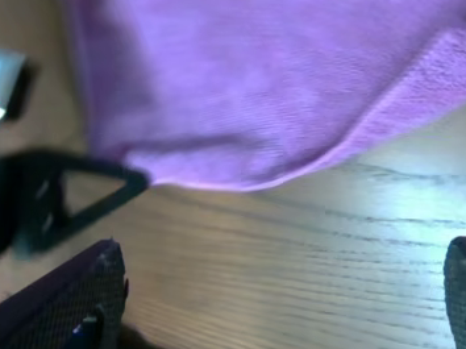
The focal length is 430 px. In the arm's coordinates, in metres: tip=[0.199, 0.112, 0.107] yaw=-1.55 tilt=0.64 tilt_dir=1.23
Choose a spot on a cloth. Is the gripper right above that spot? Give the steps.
Cloth: at (302, 11)
Going straight down, the gripper lands at: (434, 147)
Error right in the image ≈ -0.070 m
Error up in the image ≈ 0.059 m
Image right, in the arm's axes = (cos(yaw), sin(yaw)) = (cos(-1.55), sin(-1.55)) = (0.021, -1.000)
Image up, in the arm's axes = (-sin(yaw), cos(yaw)) = (1.000, 0.021)
Move = error right × image right + error up × image up = -0.070 × (0.021, -1.000) + 0.059 × (1.000, 0.021) = (0.058, 0.071) m
Target = tip + move = (0.199, 0.112) + (0.058, 0.071) = (0.257, 0.183) m
Length of the move = √(0.058² + 0.071²) = 0.092 m
Lined up (within 0.02 m)? 0.092 ≥ 0.02, so no
